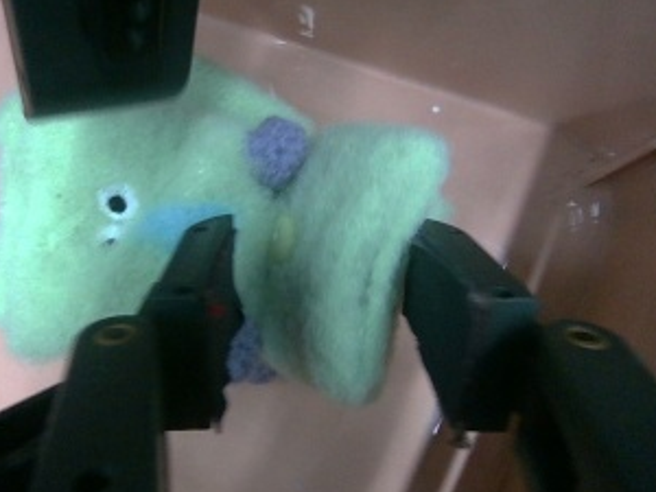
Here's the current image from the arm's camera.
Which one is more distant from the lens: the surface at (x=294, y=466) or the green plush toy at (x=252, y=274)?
the surface at (x=294, y=466)
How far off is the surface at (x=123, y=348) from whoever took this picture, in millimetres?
approximately 61 mm
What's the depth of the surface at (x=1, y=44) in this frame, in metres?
approximately 0.169 m
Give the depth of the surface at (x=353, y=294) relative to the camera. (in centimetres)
approximately 8.6 cm
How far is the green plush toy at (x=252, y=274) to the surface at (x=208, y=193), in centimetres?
approximately 2.0 cm
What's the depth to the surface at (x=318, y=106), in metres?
approximately 0.154 m
